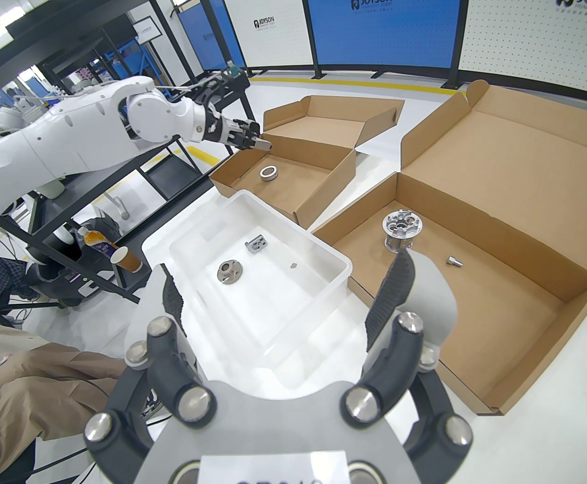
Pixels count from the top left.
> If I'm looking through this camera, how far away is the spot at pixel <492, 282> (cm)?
32.1
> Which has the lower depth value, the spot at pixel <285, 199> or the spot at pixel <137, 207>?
spot at pixel <285, 199>
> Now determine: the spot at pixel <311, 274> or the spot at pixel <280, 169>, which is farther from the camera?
spot at pixel <280, 169>
